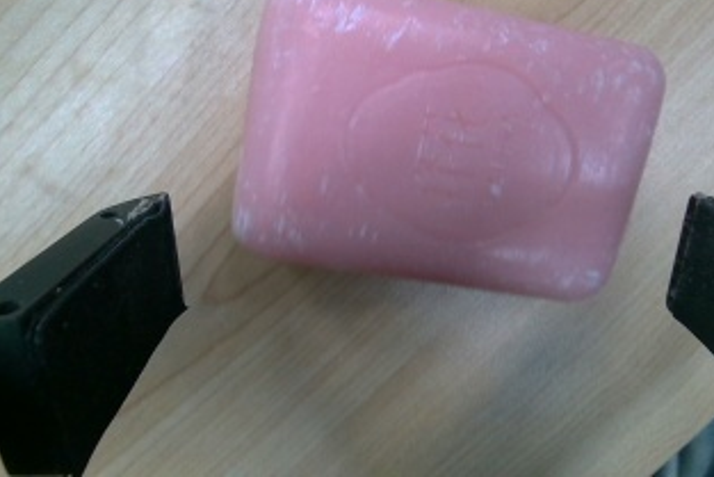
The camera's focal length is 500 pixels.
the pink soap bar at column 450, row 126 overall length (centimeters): 7.0
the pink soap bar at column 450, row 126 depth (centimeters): 8.4
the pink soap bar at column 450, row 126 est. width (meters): 0.046
